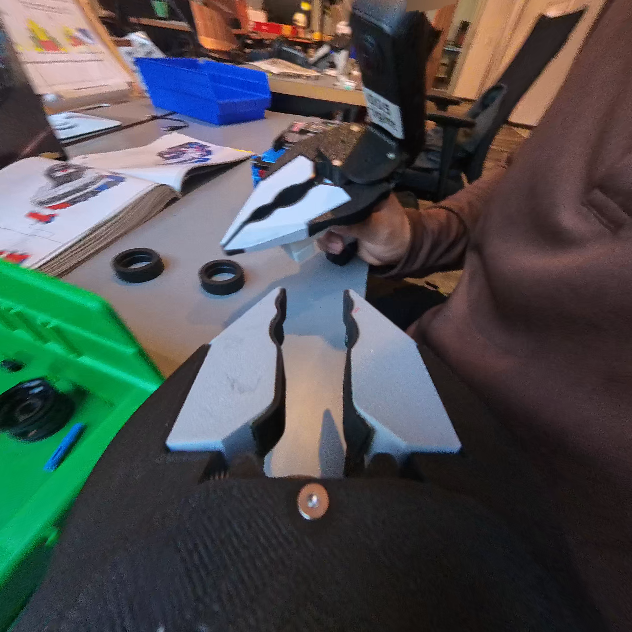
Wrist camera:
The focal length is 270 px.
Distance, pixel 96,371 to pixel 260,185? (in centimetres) 16.9 cm
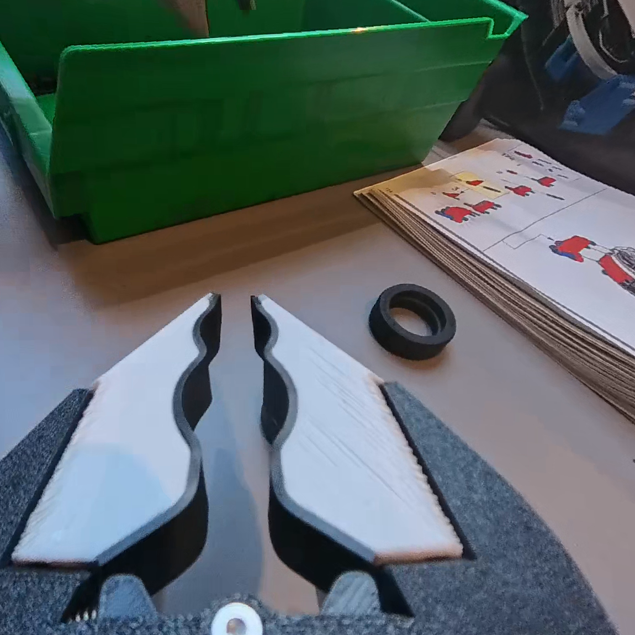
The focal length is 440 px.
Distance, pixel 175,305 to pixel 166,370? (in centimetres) 13.3 cm
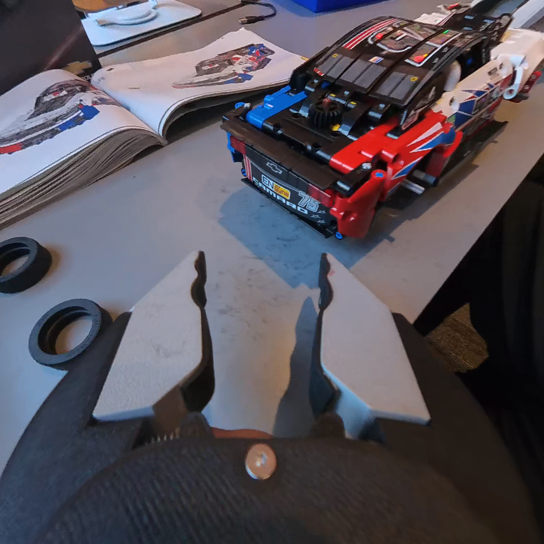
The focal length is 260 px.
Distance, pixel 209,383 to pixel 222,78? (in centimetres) 39.9 cm
